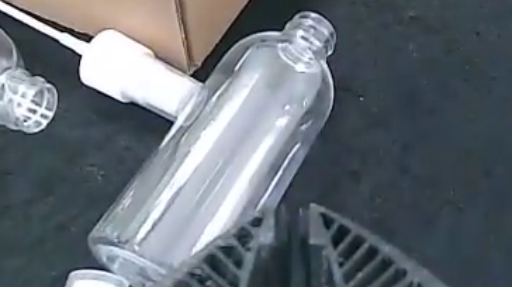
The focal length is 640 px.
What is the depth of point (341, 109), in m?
0.234
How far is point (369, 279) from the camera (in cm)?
11.2
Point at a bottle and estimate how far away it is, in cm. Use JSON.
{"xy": [227, 162], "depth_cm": 18.7}
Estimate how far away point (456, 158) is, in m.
0.226
